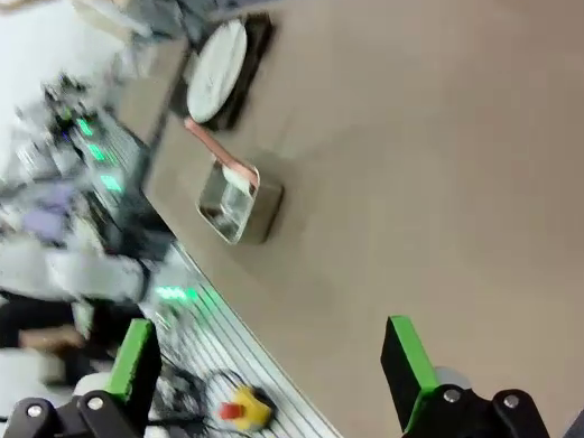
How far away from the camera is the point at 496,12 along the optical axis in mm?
397

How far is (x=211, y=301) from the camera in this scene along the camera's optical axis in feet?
3.393

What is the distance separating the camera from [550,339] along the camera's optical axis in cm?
30.6

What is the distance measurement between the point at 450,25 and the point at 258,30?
48.3 centimetres

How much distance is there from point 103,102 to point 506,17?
166.50 inches

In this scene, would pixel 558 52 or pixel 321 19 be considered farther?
pixel 321 19

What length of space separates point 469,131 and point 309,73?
33.0 centimetres

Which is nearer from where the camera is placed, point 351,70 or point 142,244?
point 351,70

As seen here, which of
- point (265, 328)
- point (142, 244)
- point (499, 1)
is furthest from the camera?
point (142, 244)

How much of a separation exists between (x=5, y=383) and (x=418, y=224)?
11.956 feet

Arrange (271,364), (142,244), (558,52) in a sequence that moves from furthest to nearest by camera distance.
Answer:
(142,244), (271,364), (558,52)

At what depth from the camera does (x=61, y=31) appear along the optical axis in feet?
10.718

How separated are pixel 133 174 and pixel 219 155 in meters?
1.532

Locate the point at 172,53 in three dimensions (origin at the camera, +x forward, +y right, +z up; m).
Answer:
(1.897, -0.609, 0.851)

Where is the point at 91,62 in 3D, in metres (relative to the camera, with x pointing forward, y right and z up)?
(3.600, -2.051, 1.620)

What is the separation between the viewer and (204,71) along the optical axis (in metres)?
0.979

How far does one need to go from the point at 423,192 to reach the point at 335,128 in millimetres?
187

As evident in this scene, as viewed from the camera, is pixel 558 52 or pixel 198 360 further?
pixel 198 360

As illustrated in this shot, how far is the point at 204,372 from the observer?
0.997m

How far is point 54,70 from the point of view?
11.151 feet

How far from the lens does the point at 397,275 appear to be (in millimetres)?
454

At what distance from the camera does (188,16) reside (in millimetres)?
1656

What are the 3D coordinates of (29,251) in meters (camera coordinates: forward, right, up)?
(0.891, -0.674, -0.084)
